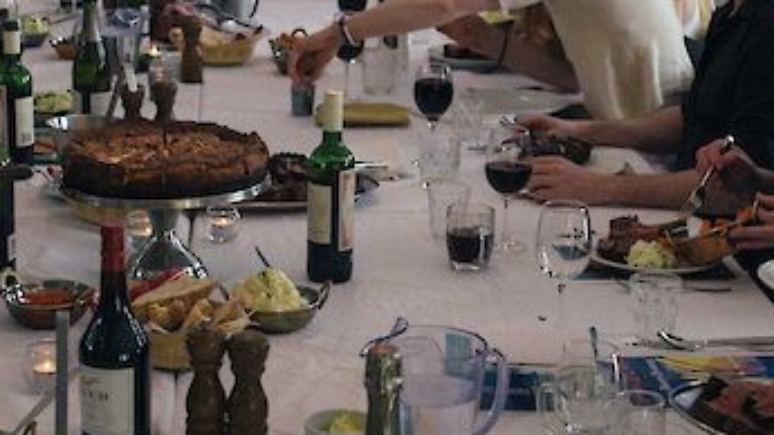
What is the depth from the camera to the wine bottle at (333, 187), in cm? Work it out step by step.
Edges: (331, 90), (330, 284)
Real size across the line of sight ≈ 27.5 cm
Size in pixels = √((331 - 330)² + (284 - 90)²) = 194 px
Focal length ≈ 1740 px
Distance = focal length × real size / size in pixels = 1740 × 27.5 / 194 = 246.6 cm
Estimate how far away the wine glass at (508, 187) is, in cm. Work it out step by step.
Edges: (507, 139), (507, 252)
Real size across the line of sight ≈ 18.0 cm
Size in pixels = 252 - 139 = 113 px
Distance = focal length × real size / size in pixels = 1740 × 18.0 / 113 = 277.2 cm
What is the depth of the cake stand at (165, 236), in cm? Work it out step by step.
Edges: (64, 195), (266, 182)
Real size across the line of sight ≈ 28.5 cm
Size in pixels = √((266 - 64)² + (195 - 182)²) = 202 px
Distance = focal length × real size / size in pixels = 1740 × 28.5 / 202 = 245.5 cm
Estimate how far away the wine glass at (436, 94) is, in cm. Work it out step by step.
Edges: (432, 62), (432, 126)
Real size across the line of sight ≈ 12.1 cm
Size in pixels = 126 - 62 = 64 px
Distance = focal length × real size / size in pixels = 1740 × 12.1 / 64 = 329.0 cm
